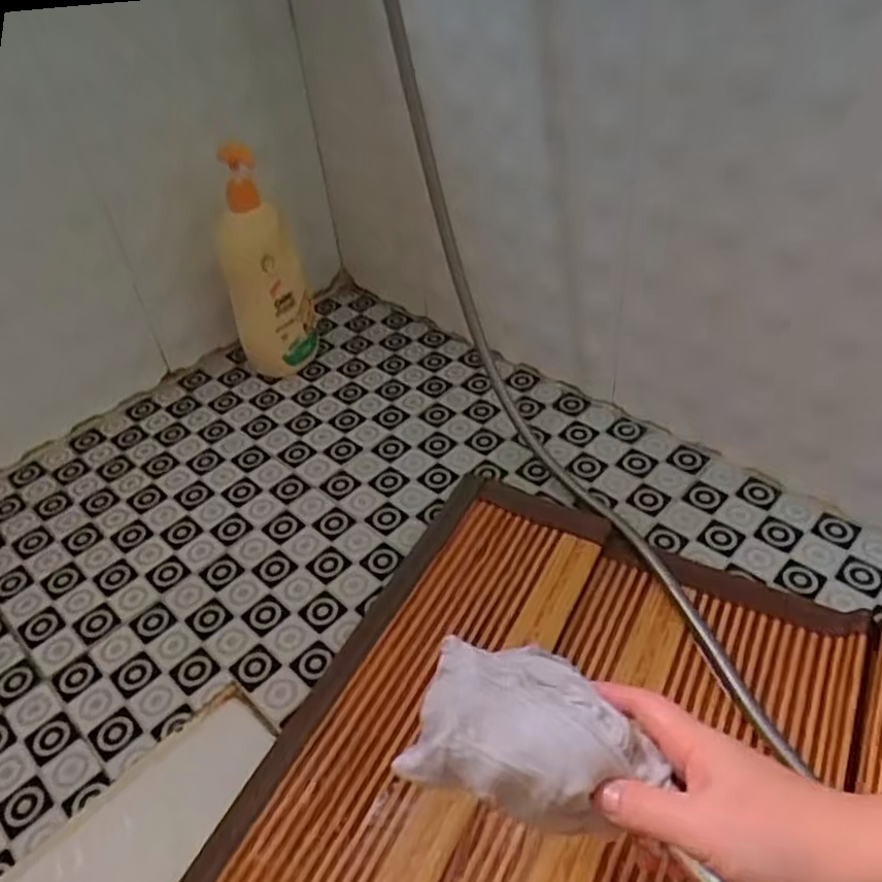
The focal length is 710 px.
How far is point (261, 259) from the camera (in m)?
0.850
